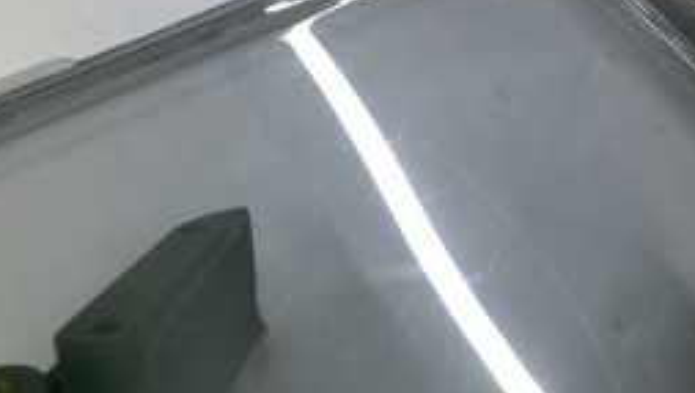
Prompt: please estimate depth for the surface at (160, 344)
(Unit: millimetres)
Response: Approximately 63 millimetres.

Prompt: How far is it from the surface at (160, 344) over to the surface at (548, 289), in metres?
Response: That's roughly 0.068 metres.

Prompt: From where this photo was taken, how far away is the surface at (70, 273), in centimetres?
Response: About 11.7 centimetres.

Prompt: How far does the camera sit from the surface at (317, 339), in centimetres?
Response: Depth: 10.5 centimetres.

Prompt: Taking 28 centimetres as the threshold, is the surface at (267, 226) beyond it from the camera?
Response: No.

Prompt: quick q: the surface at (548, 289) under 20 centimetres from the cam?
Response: Yes.

